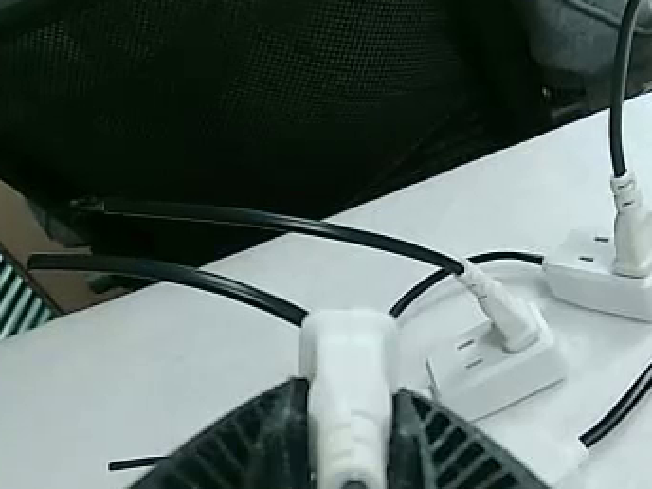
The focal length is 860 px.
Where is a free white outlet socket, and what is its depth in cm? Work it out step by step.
Position in the image: (476, 376)
Edges: (435, 392), (554, 337)
Apparent span = sqrt((554 - 435)^2 + (392 - 337)^2) = 131 px
Real span: about 4.8 cm
Depth = focal length * real span / apparent span = 860 * 4.8 / 131 = 31.5 cm
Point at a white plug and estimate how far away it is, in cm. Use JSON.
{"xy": [628, 271], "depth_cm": 32.0}
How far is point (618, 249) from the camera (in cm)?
32.0
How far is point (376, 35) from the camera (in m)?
0.592
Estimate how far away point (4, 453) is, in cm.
46.3
